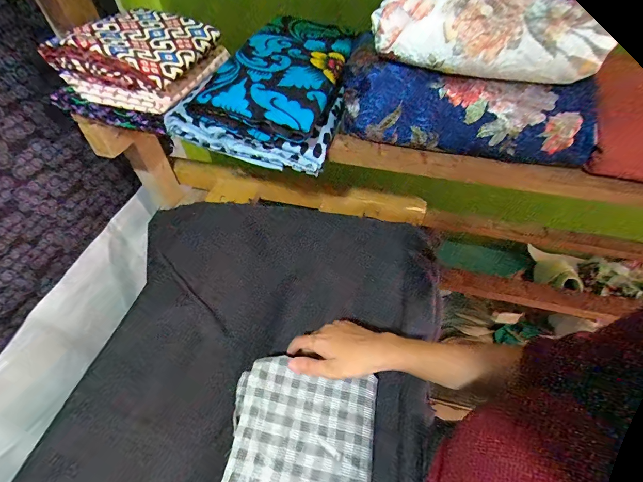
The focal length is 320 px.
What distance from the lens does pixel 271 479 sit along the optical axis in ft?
1.122

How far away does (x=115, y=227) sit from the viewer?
0.694m

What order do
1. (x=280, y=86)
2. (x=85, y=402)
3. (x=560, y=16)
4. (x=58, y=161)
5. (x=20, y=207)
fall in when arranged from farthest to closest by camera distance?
1. (x=58, y=161)
2. (x=20, y=207)
3. (x=85, y=402)
4. (x=280, y=86)
5. (x=560, y=16)

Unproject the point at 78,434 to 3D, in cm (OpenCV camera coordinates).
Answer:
(-31.1, 24.7, 41.4)

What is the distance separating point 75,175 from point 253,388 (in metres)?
0.499

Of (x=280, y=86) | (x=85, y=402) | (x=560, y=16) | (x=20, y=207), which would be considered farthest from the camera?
(x=20, y=207)

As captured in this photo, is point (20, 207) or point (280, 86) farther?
point (20, 207)

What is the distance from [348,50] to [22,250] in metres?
0.589

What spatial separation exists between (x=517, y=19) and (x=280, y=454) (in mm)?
498

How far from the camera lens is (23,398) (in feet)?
1.814

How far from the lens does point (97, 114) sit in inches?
17.48

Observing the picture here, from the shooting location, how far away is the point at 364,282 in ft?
1.898

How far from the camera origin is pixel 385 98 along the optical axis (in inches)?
14.58

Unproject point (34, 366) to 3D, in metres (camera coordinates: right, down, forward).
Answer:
(-0.496, 0.217, 0.560)

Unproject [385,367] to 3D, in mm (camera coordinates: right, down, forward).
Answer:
(75, 150, 383)

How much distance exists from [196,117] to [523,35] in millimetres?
355

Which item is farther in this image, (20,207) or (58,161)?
(58,161)

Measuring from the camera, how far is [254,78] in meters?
0.395

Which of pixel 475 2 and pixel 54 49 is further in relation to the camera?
pixel 54 49

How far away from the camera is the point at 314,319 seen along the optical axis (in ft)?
1.851

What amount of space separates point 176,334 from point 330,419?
27.3 centimetres

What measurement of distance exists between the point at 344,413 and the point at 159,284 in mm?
341

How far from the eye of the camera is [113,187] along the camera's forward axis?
666mm
